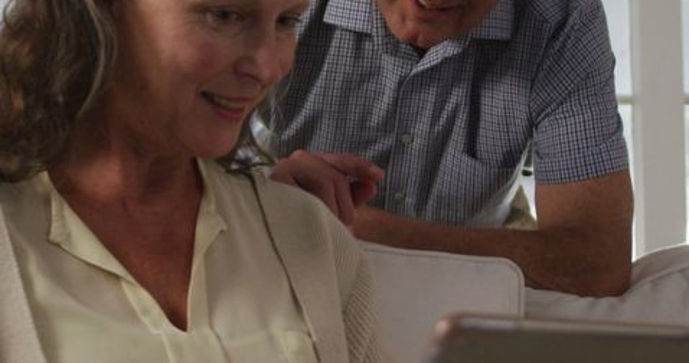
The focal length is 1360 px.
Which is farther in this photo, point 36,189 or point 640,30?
point 640,30

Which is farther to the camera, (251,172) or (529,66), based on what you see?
(529,66)

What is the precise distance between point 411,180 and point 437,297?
422 mm

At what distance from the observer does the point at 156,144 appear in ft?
4.20

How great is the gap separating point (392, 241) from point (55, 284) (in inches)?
21.9

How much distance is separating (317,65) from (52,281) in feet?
2.55

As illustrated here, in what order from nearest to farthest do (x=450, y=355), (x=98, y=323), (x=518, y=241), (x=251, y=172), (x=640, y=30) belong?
(x=450, y=355)
(x=98, y=323)
(x=251, y=172)
(x=518, y=241)
(x=640, y=30)

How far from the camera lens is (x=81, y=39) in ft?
4.18

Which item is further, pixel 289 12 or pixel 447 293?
pixel 447 293

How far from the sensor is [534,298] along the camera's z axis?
1.63m

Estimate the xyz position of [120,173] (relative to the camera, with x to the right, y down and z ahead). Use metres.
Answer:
(-0.21, -0.01, 1.30)

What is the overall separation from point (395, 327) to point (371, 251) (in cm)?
9

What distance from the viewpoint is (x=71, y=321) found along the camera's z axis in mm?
1153

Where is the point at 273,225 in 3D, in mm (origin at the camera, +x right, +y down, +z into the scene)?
(-72, 44, 1361)

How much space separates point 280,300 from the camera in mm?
1278

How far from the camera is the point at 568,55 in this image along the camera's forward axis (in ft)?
6.17

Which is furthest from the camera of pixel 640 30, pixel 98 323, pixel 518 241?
pixel 640 30

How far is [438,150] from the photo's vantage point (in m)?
1.89

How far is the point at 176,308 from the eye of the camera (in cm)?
123

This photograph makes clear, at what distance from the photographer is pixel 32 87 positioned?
1273 millimetres

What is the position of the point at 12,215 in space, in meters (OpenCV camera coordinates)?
(-0.30, 0.03, 1.21)

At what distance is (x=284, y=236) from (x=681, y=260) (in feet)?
1.84

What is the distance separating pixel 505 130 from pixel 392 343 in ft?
1.71
